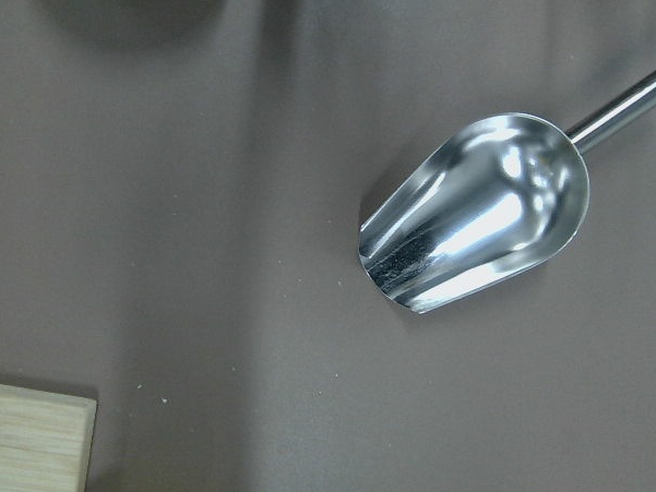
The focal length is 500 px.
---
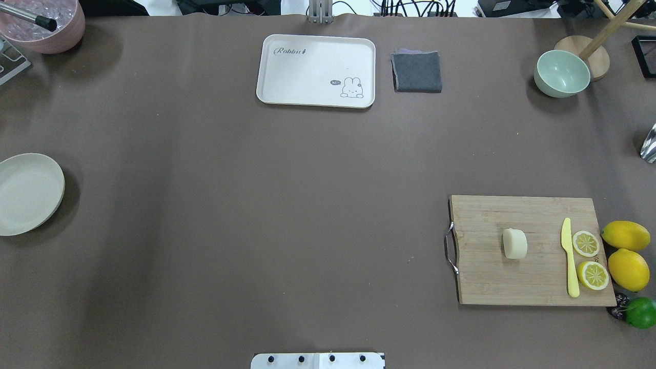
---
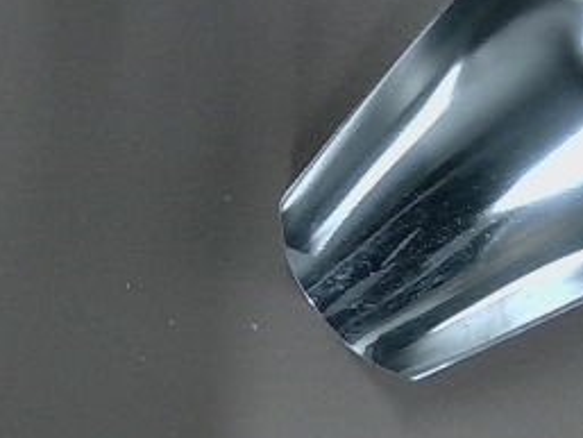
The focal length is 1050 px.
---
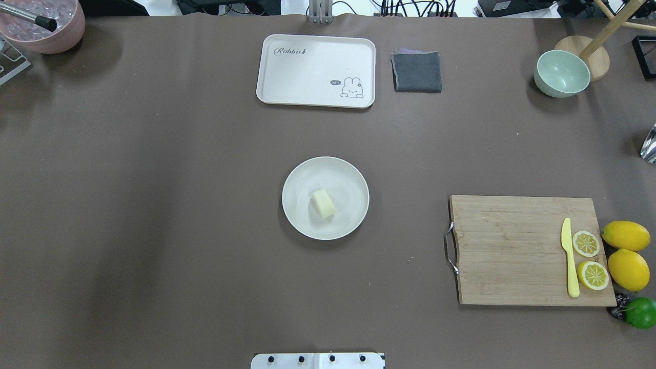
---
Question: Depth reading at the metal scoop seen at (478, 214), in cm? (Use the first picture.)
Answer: 32.7 cm

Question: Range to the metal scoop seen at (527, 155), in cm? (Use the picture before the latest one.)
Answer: 31.7 cm

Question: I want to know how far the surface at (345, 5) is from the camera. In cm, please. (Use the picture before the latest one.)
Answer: 34.8 cm

